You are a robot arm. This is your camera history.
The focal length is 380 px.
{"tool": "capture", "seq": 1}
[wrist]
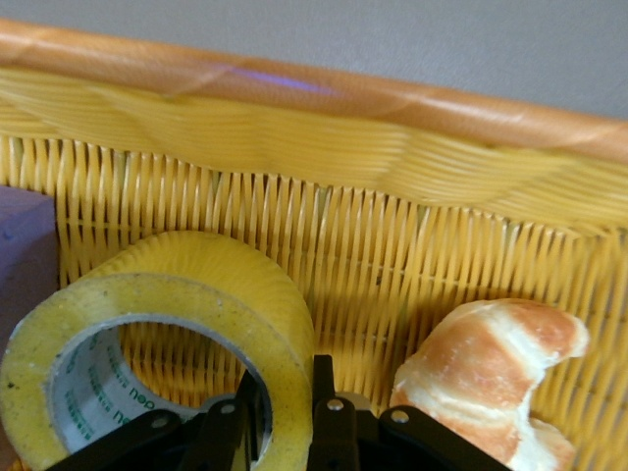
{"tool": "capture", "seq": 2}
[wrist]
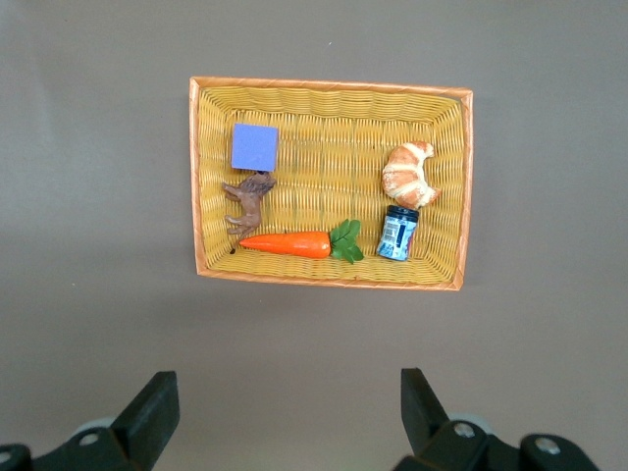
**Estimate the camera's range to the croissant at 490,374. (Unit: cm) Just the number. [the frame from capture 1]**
14.6

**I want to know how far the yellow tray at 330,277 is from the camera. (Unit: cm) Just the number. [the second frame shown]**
56.5

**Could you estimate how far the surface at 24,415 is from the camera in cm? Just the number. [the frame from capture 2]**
65.1

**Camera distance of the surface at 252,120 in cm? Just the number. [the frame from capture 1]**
10.6

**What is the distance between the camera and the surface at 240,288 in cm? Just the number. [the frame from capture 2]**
62.0

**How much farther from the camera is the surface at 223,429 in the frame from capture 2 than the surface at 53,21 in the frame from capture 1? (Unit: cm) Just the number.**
49.9

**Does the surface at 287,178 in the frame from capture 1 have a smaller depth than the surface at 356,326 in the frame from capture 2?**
Yep.

